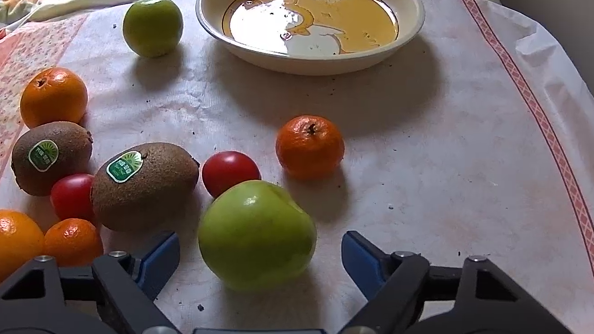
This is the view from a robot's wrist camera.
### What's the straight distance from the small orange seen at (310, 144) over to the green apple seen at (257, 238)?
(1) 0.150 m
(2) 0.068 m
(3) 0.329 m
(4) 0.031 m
2

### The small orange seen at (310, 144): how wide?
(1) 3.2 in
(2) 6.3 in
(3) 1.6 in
3

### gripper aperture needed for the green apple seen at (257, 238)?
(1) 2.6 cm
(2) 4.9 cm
2

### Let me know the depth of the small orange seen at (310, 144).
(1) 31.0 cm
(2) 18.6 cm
2

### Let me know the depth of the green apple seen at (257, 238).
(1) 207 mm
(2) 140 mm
2

